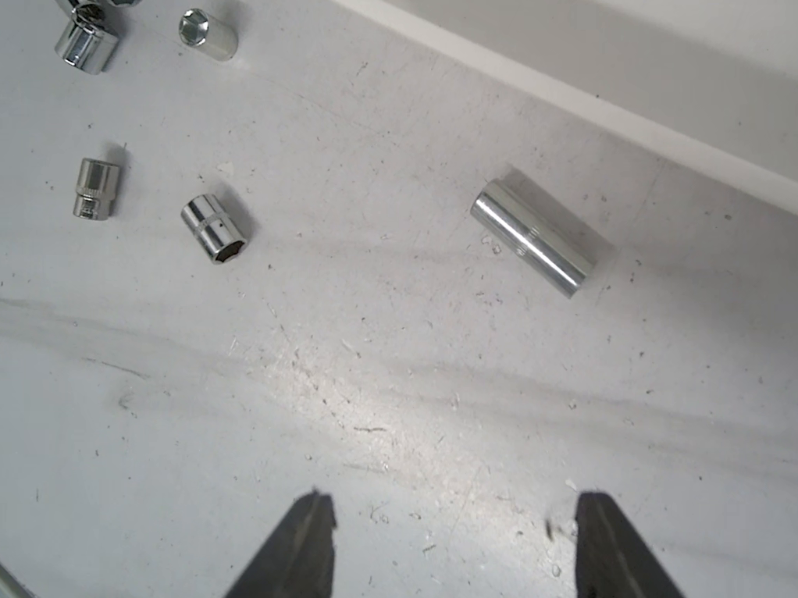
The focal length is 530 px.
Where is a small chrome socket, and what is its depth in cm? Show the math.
Location: (205, 218)
Edges: (193, 199), (233, 256)
Size in pixels = √((233 - 193)² + (256 - 199)²) = 70 px
True size ≈ 2.9 cm
Distance = focal length × true size / size in pixels = 530 × 2.9 / 70 = 22.0 cm
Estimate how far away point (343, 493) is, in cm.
22.0
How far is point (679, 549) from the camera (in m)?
0.186
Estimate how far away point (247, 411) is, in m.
0.233
